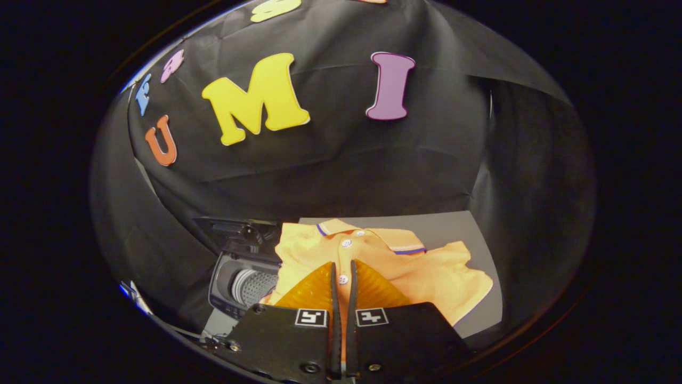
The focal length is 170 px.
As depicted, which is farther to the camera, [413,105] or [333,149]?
[333,149]

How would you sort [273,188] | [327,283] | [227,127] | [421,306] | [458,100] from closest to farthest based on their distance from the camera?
1. [421,306]
2. [327,283]
3. [458,100]
4. [227,127]
5. [273,188]

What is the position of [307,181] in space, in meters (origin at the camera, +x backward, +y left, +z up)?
(-0.671, 0.152, 0.057)

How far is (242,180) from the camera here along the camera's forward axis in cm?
65.6

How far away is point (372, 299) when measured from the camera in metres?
0.081

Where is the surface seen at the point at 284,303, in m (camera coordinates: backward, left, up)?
(-0.072, 0.035, -0.071)

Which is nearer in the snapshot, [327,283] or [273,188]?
[327,283]

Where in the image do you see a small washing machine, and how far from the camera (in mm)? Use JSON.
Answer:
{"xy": [242, 282], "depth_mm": 495}

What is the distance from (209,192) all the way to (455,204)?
1.219m

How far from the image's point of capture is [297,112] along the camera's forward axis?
47.2 cm

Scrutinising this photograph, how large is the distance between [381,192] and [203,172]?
2.798ft

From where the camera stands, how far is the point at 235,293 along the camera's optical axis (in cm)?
45.3

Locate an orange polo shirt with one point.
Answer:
(426,272)

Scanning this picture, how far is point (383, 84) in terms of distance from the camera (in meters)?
0.409

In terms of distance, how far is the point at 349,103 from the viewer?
1.513 feet

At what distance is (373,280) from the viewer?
10.4cm

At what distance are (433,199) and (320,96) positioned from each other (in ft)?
2.086

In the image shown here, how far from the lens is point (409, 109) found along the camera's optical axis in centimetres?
46.4

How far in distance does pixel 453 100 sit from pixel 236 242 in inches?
33.80
